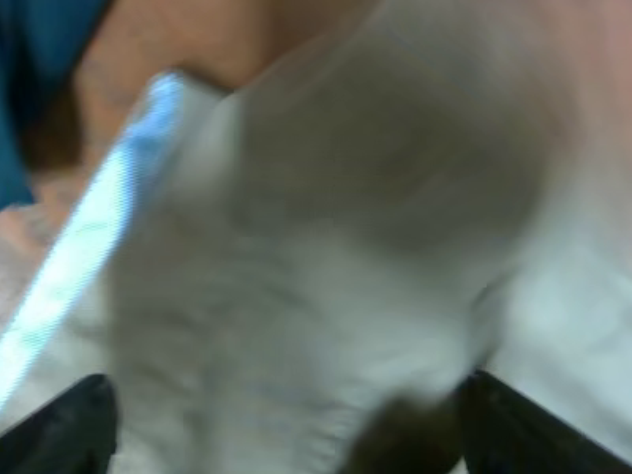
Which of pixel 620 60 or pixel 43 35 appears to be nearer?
pixel 43 35

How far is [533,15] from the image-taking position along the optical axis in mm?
223

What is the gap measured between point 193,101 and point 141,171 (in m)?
0.03

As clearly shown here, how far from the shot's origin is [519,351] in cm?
23.3

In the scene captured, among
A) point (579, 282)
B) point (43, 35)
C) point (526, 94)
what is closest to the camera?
point (43, 35)

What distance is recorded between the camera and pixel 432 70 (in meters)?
0.20

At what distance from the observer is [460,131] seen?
0.21m

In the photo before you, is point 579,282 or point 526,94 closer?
point 526,94

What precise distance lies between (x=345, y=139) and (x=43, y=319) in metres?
0.12

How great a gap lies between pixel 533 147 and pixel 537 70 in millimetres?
34

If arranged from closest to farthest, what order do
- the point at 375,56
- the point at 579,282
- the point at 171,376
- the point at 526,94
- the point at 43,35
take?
the point at 43,35 → the point at 171,376 → the point at 375,56 → the point at 526,94 → the point at 579,282

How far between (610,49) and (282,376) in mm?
212

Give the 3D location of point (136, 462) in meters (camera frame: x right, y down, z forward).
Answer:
(-0.060, 0.075, 0.169)

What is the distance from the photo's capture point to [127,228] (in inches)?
6.36

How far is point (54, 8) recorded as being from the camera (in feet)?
0.41

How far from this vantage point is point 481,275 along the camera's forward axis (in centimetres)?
22.1

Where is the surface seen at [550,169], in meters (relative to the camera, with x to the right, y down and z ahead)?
(0.104, -0.030, 0.233)

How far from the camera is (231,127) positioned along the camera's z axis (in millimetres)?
173

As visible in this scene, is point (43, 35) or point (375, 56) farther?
point (375, 56)

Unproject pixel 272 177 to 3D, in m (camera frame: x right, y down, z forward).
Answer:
(-0.016, -0.021, 0.180)

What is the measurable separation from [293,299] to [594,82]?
6.87 inches

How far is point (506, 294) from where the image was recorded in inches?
8.97

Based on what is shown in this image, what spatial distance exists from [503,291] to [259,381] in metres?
0.11
